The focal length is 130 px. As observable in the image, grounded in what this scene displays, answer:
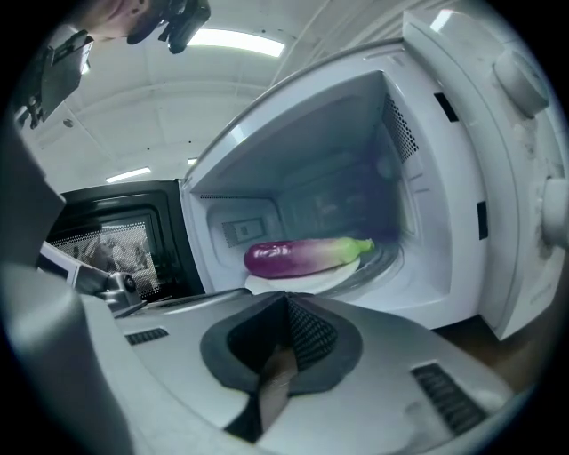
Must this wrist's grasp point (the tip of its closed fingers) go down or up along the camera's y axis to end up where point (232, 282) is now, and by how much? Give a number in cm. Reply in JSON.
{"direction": "down", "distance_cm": 4.9}

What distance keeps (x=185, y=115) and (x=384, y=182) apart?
3.437m

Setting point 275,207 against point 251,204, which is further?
point 275,207

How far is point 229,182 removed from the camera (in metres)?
0.209

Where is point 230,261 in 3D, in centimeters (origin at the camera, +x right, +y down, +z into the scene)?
(-10.6, 7.1, 24.3)

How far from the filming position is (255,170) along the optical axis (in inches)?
7.78

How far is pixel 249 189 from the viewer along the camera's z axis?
27.5 cm

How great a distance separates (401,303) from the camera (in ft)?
0.246

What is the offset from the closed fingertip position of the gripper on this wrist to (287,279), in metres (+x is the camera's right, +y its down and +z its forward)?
(0.009, 0.013, 0.049)

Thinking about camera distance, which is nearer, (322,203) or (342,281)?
(342,281)

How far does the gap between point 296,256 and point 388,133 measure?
0.548 ft

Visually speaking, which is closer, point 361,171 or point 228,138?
point 228,138

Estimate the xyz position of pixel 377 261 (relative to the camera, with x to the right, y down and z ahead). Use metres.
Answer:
(0.117, 0.048, 0.150)

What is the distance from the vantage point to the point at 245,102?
2.078 meters

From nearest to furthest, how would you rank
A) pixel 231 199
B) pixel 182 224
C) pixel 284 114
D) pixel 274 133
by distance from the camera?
pixel 284 114 → pixel 274 133 → pixel 182 224 → pixel 231 199

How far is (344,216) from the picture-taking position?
327 mm

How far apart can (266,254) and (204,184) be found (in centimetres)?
14.0

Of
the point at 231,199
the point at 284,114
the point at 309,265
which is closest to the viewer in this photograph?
the point at 284,114

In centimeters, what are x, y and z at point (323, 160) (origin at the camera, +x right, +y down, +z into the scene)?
(7.2, -12.4, 23.9)

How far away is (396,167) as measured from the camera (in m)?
0.119

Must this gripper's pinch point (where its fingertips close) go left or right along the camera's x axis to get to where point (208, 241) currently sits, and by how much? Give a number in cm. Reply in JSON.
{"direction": "left", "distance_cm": 12.1}

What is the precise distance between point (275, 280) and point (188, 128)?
365.6 cm

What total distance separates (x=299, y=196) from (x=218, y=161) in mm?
259

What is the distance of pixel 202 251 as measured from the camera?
19.1 cm

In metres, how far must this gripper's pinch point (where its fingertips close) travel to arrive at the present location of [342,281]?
0.076

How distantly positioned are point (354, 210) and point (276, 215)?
8.58 inches

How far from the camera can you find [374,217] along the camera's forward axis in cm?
28.8
